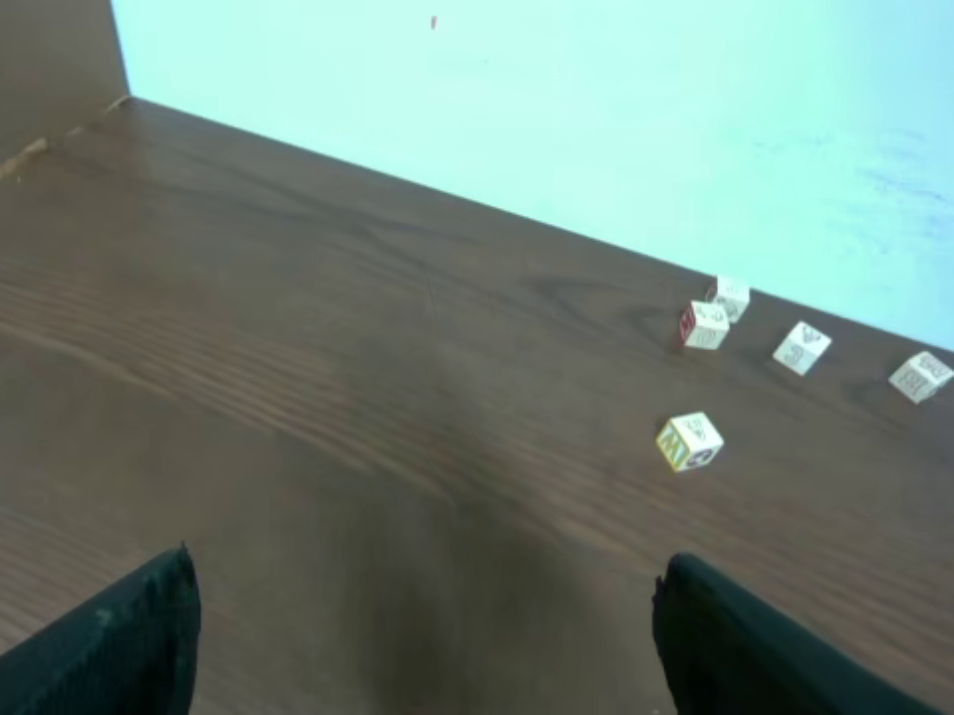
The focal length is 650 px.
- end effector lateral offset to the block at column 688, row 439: 7.4 inches right
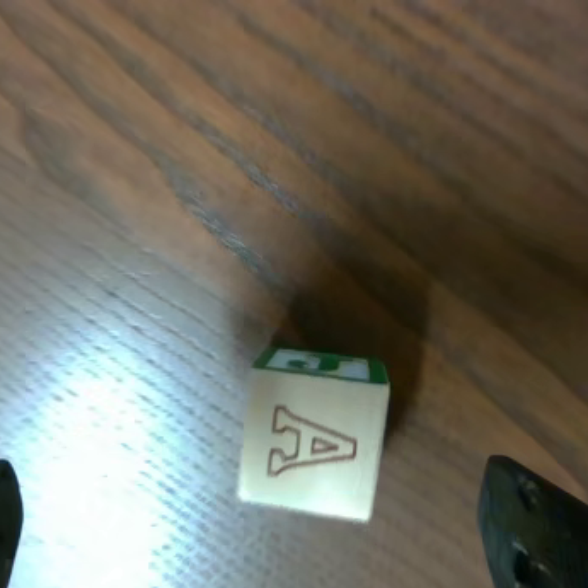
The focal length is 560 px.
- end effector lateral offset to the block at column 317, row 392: 0.7 inches right
